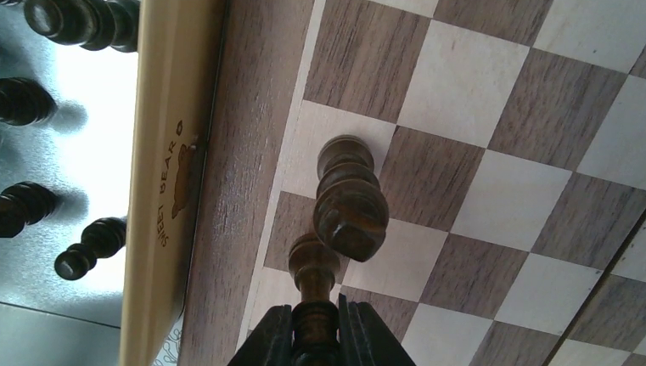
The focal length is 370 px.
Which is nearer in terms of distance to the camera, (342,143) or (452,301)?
(342,143)

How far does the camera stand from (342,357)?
78 millimetres

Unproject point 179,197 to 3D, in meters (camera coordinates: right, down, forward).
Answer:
(-0.047, 0.005, 0.119)

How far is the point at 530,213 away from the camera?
12.3 cm

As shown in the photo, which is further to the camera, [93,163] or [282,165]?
[93,163]

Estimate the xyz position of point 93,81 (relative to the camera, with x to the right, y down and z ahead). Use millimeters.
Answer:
(-83, -37, 130)

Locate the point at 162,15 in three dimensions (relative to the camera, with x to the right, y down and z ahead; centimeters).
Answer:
(-3.5, -3.6, 7.8)

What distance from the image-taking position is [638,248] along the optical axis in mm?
126

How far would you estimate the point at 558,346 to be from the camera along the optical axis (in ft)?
0.466

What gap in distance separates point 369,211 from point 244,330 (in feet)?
0.324

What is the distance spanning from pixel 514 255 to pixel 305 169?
0.080 m

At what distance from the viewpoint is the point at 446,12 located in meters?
0.103

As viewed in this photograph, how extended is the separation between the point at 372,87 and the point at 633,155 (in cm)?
8.5

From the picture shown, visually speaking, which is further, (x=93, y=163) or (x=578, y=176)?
(x=93, y=163)

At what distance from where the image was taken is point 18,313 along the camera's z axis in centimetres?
16.7

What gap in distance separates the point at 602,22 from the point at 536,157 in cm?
4.0

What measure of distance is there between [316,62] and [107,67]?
78 millimetres

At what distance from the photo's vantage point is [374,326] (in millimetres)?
76

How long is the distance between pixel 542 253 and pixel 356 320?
0.085m

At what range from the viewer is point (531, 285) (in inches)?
5.22

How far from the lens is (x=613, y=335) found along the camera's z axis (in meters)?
0.140
